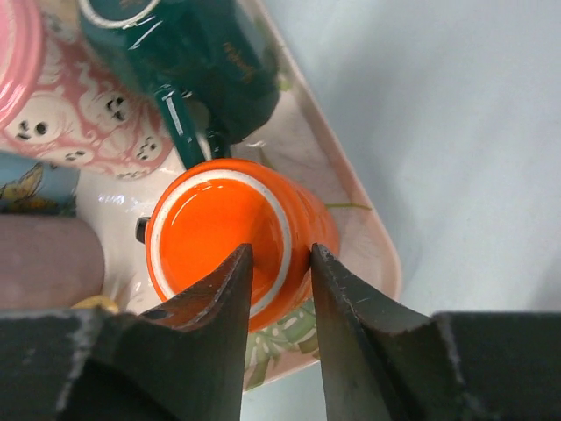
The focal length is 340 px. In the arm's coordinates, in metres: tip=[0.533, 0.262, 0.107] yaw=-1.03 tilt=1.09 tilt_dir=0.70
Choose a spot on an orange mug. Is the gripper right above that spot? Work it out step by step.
Orange mug: at (229, 202)
Spot straight below the gripper: (281, 251)
Offset right in the image ≈ -0.022 m
Offset up in the image ≈ 0.023 m
Image right, in the arm's axes = (cos(yaw), sin(yaw)) = (cos(-1.03), sin(-1.03)) = (0.515, -0.857)
Image up, in the arm's axes = (-sin(yaw), cos(yaw)) = (0.857, 0.515)
Move = offset right × image right + offset up × image up = -0.022 × (0.515, -0.857) + 0.023 × (0.857, 0.515) = (0.008, 0.031) m
Target = tip + move = (0.533, 0.262) + (0.008, 0.031) = (0.541, 0.293) m
Length of the move = √(0.008² + 0.031²) = 0.032 m
Lined up (within 0.02 m)? 0.032 ≥ 0.02, so no
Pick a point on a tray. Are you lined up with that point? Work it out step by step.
Tray: at (296, 144)
Spot straight below the gripper: (281, 251)
Offset right in the image ≈ -0.013 m, ignoring height (the point only appears right of the landing spot because of the viewpoint)
Offset up in the image ≈ 0.079 m
Image right, in the arm's axes = (cos(yaw), sin(yaw)) = (cos(-1.03), sin(-1.03)) = (0.515, -0.857)
Image up, in the arm's axes = (-sin(yaw), cos(yaw)) = (0.857, 0.515)
Move = offset right × image right + offset up × image up = -0.013 × (0.515, -0.857) + 0.079 × (0.857, 0.515) = (0.061, 0.052) m
Target = tip + move = (0.533, 0.262) + (0.061, 0.052) = (0.594, 0.314) m
Length of the move = √(0.061² + 0.052²) = 0.080 m
Lined up (within 0.02 m)? 0.080 ≥ 0.02, so no
